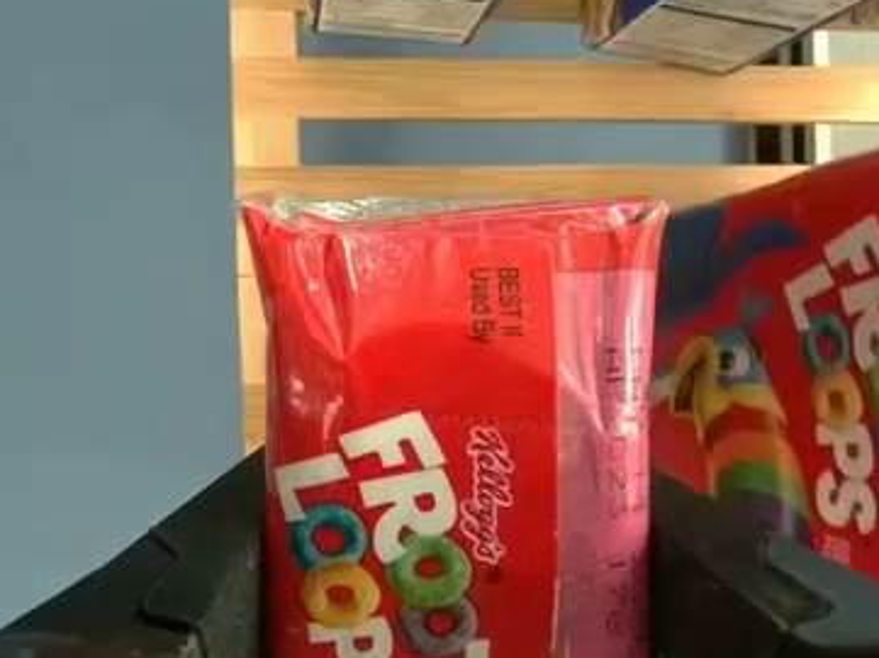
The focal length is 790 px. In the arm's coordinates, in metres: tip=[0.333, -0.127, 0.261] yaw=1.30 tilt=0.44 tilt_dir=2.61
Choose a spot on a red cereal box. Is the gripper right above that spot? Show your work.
Red cereal box: pixel (461, 310)
Where the gripper would land: (454, 475)
Error right in the image ≈ -0.006 m
Error up in the image ≈ 0.019 m
Image right, in the arm's axes = (cos(yaw), sin(yaw)) = (cos(1.30), sin(1.30)) = (0.267, 0.964)
Image up, in the arm's axes = (-sin(yaw), cos(yaw)) = (-0.964, 0.267)
Move = error right × image right + error up × image up = -0.006 × (0.267, 0.964) + 0.019 × (-0.964, 0.267) = (-0.020, -0.001) m
Target = tip + move = (0.333, -0.127) + (-0.020, -0.001) = (0.313, -0.128) m
Distance to move = √((-0.020)² + (-0.001)²) = 0.02002 m
Lined up (within 0.02 m)? 0.02002 ≥ 0.02, so no
